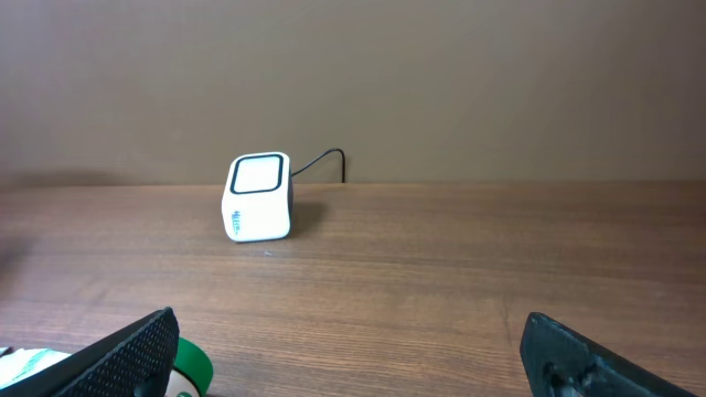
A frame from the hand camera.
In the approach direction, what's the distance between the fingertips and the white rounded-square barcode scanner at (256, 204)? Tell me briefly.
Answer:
Roughly 0.356 meters.
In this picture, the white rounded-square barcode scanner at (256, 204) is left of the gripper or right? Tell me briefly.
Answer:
From what I can see, left.
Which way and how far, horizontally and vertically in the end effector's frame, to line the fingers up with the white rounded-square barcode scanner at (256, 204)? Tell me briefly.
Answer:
Move 0.126 meters to the left and 0.135 meters down.
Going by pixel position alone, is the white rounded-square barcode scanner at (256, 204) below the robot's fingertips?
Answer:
No.
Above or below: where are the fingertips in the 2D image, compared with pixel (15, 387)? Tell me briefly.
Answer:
The fingertips appear above pixel (15, 387) in the 2D image.
